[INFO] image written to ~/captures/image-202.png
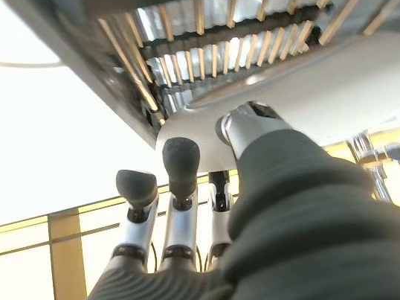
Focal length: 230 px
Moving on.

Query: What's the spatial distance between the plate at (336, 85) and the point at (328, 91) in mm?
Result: 6
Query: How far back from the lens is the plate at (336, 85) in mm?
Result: 136
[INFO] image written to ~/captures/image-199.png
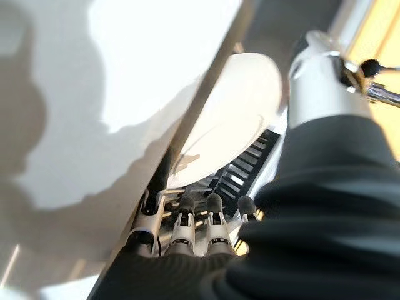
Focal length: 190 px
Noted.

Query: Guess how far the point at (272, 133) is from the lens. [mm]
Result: 386
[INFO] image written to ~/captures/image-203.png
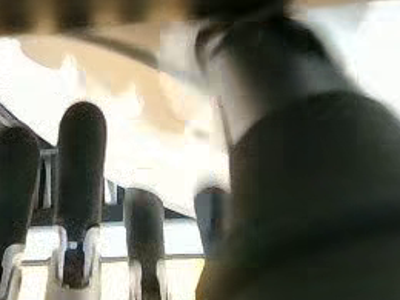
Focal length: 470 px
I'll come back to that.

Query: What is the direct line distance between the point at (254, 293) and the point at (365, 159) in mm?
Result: 20
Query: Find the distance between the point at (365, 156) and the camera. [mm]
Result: 60
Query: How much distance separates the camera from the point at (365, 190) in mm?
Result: 56
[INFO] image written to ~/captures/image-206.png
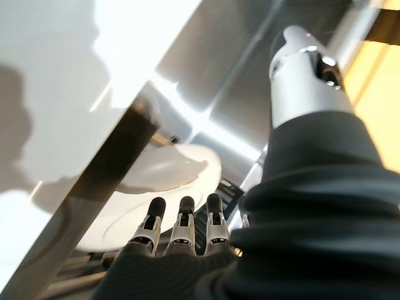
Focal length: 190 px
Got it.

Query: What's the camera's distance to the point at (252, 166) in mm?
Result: 411
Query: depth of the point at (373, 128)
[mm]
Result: 494
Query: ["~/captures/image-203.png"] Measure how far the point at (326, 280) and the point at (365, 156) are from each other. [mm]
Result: 16
